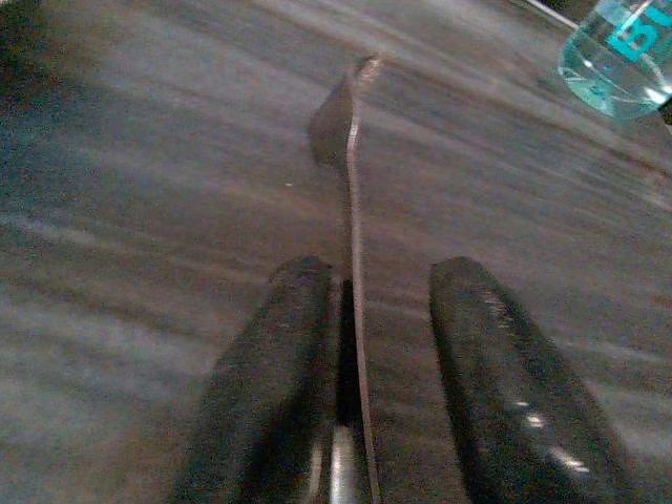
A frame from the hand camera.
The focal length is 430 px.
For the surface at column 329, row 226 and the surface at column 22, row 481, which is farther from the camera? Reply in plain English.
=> It's the surface at column 329, row 226.
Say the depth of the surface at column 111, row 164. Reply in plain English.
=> Around 9.8 cm.
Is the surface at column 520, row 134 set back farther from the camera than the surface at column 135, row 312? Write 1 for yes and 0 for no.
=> 1
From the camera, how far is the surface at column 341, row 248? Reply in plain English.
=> Looks like 11.0 cm.
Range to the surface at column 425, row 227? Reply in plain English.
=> Roughly 12.7 cm from the viewpoint.
